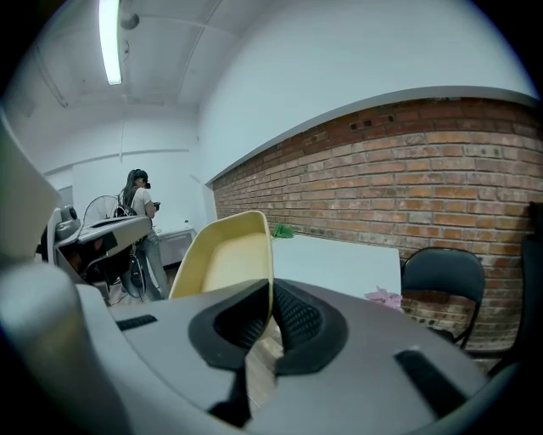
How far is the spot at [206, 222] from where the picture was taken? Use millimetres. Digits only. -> 2256
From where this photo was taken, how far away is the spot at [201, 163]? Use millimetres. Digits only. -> 2066
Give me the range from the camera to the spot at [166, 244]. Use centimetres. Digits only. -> 170.9
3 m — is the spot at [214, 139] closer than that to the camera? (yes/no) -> Yes.
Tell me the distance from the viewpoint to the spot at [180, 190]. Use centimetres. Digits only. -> 195.6
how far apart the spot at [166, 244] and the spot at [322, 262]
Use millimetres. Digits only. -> 2271
